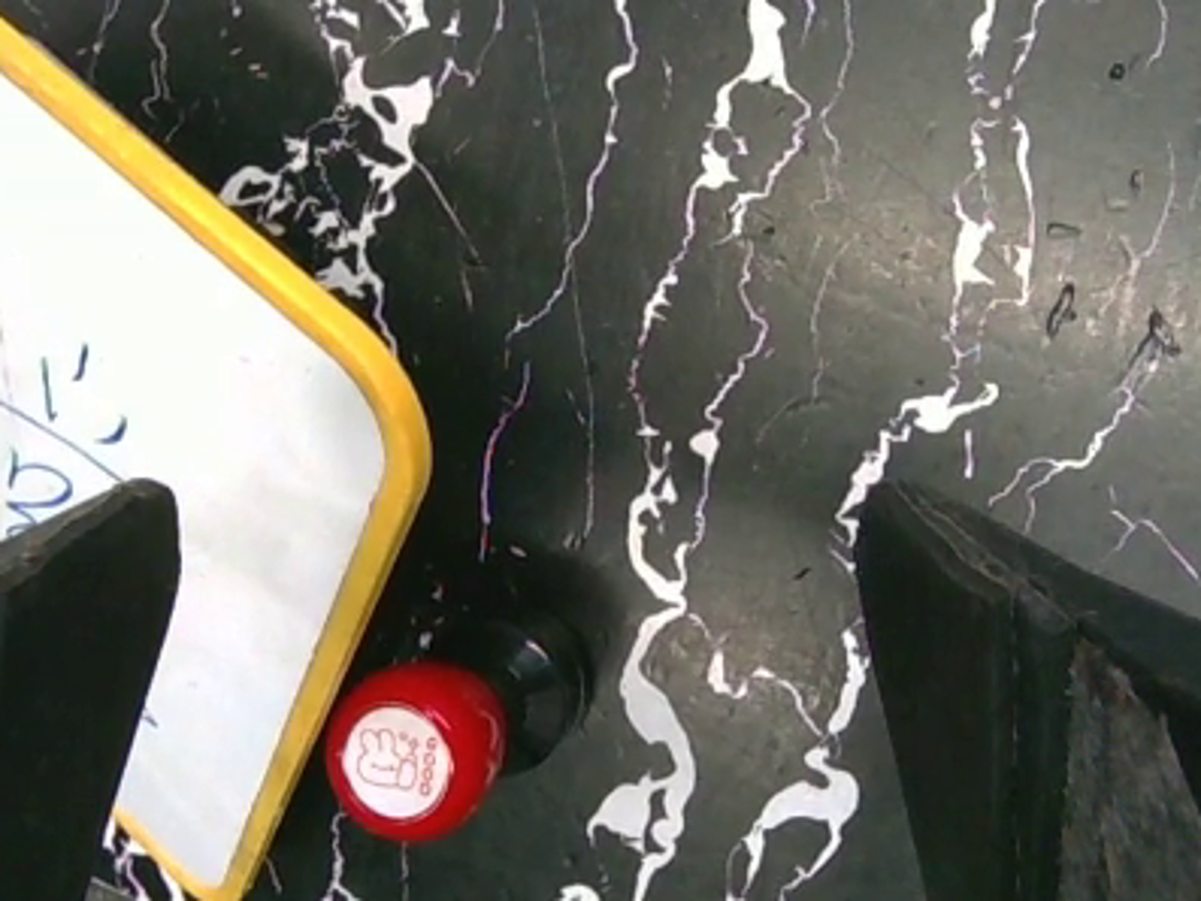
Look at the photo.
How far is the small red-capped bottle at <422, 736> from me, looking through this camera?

241 millimeters

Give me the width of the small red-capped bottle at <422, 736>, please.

30 millimeters

